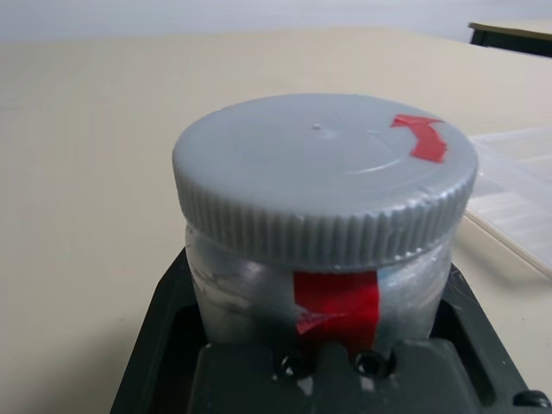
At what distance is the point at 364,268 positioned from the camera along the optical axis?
0.06 m

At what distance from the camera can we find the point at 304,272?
62 millimetres

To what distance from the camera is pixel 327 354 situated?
0.06 meters

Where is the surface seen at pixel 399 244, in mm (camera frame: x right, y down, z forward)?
(21, 6, 60)

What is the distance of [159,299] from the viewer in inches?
3.18

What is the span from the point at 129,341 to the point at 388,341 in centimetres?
12.4

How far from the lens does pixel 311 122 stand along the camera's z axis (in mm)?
77

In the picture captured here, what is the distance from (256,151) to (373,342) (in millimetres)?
44

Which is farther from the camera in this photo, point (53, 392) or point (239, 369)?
point (53, 392)

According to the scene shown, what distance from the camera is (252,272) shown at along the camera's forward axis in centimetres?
6.4

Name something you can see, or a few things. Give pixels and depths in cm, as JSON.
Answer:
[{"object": "grey ribbed cap", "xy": [323, 177], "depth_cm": 6.0}]

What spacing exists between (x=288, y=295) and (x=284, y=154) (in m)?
0.03

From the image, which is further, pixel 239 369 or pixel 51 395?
pixel 51 395

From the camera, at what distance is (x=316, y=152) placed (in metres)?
0.07

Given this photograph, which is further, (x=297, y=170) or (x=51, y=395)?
(x=51, y=395)

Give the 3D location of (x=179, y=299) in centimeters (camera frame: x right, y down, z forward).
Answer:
(-2.4, 2.2, 8.1)

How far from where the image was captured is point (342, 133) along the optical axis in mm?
73
